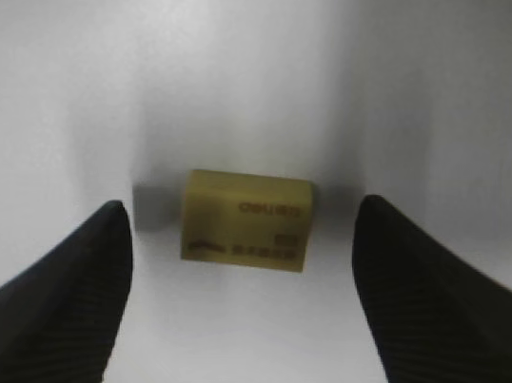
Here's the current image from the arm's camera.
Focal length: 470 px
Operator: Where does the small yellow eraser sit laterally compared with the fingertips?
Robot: For the small yellow eraser: 0.001 m to the right.
